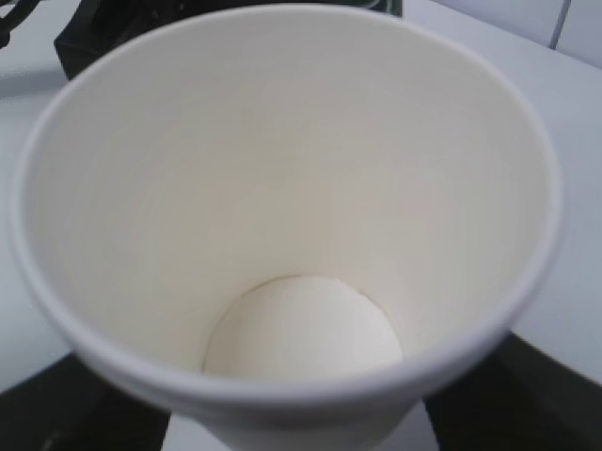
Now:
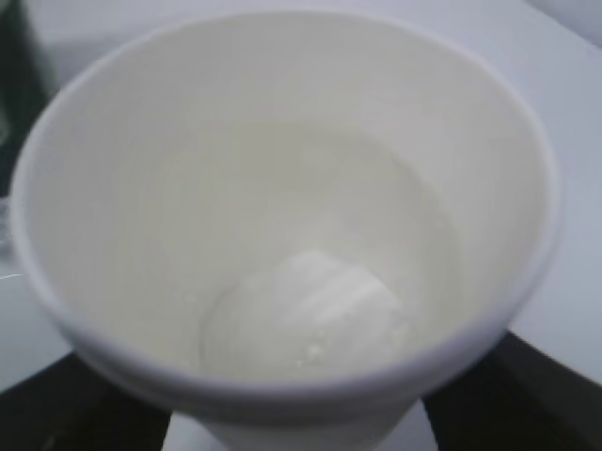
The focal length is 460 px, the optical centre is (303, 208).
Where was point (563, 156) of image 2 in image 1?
out of view
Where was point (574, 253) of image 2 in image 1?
out of view
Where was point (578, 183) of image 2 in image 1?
out of view
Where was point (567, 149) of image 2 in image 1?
out of view
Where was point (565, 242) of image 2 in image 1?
out of view
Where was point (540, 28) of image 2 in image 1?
out of view
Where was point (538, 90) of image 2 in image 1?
out of view
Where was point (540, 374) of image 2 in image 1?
on the gripper
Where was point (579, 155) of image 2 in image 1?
out of view
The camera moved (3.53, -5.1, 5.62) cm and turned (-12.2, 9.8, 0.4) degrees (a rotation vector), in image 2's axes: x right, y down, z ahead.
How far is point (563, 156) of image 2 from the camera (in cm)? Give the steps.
Match in image 1: out of view, so can't triangulate
Depth by eye ≈ 25.3 cm
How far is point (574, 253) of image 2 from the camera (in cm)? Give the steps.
Match in image 1: out of view, so can't triangulate
Depth by eye ≈ 20.8 cm
